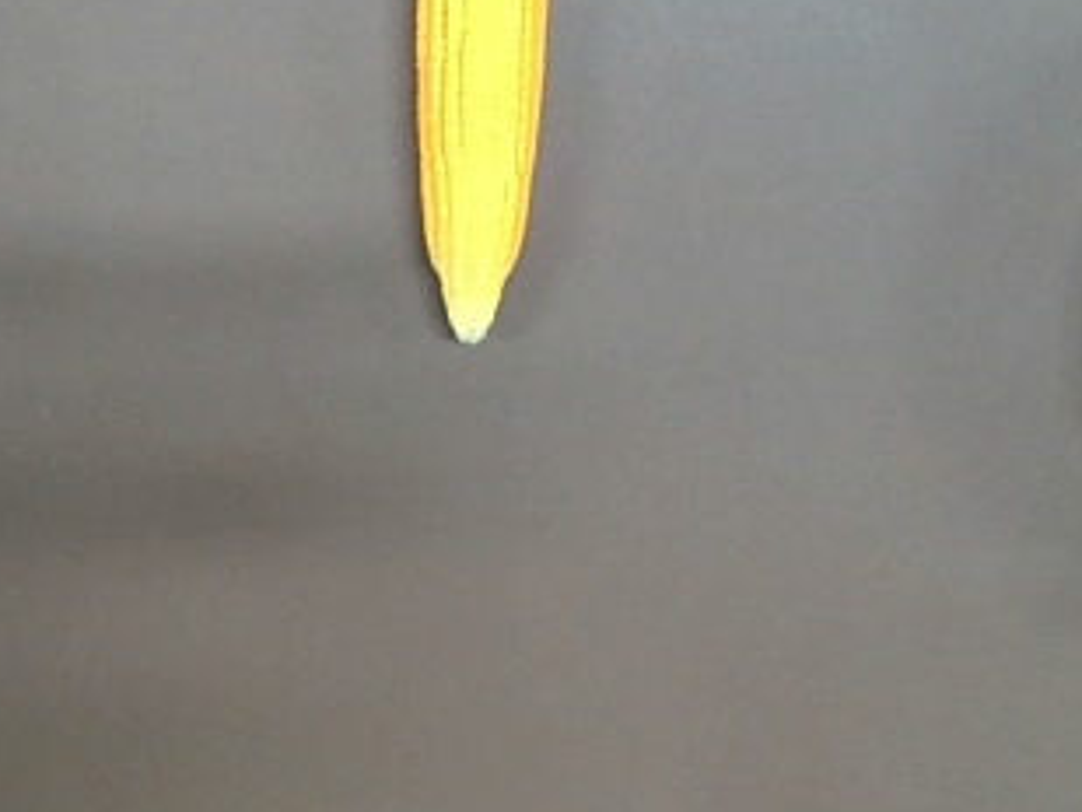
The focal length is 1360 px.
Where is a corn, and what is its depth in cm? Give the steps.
Position in the image: (481, 61)
Edge pixels: (414, 68), (548, 68)
Apparent size = 548 - 414 = 134 px
Physical size ~ 5.0 cm
Distance = focal length * physical size / apparent size = 1360 * 5.0 / 134 = 50.7 cm
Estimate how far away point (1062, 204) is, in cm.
54.9
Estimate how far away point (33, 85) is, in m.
0.558
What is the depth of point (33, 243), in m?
0.573
